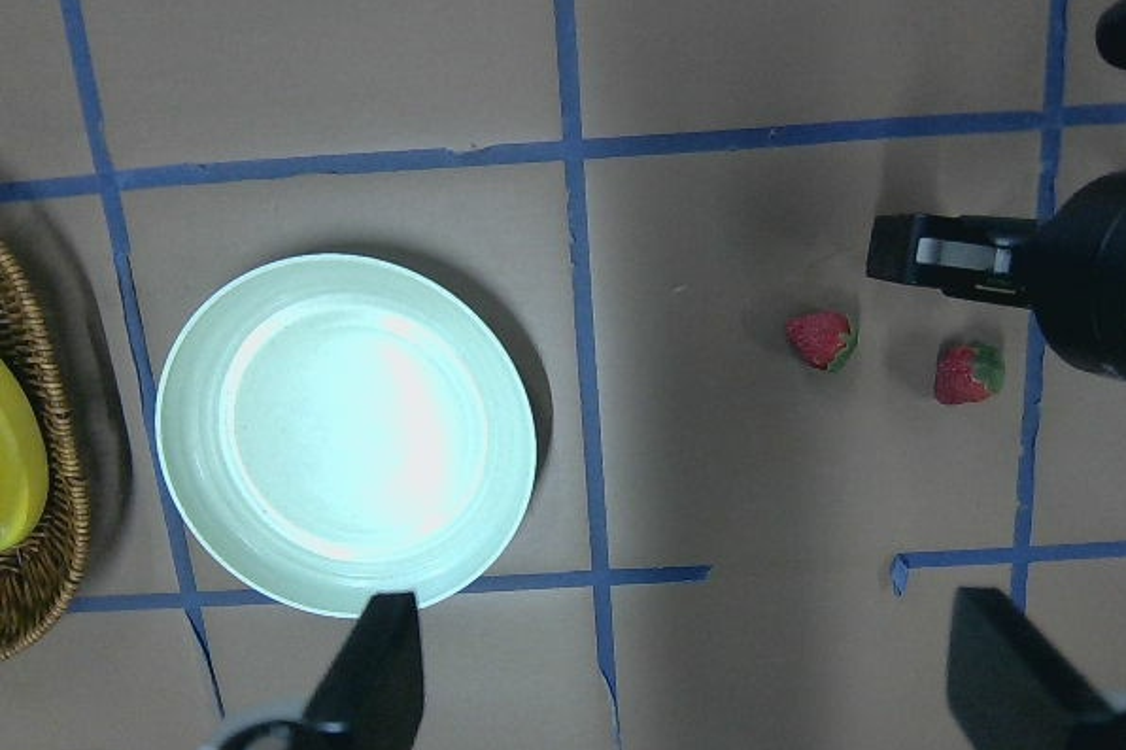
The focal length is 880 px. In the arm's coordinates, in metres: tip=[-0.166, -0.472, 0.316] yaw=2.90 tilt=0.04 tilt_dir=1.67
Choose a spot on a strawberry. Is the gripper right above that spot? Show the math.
Strawberry: at (824, 337)
Where the gripper would land: (648, 331)
Offset right in the picture ~ 0.088 m
Offset up in the picture ~ 0.000 m
Picture right, in the arm's axes = (cos(yaw), sin(yaw)) = (cos(2.90), sin(2.90)) = (-0.971, 0.239)
Picture up, in the arm's axes = (-sin(yaw), cos(yaw)) = (-0.239, -0.971)
Move = offset right * picture right + offset up * picture up = 0.088 * (-0.971, 0.239) + 0.000 * (-0.239, -0.971) = (-0.085, 0.021) m
Target = tip + move = (-0.166, -0.472) + (-0.085, 0.021) = (-0.251, -0.451) m
Distance to move = sqrt((-0.085)**2 + 0.021**2) = 0.088 m
Lined up (within 0.02 m)? 0.088 >= 0.02, so no
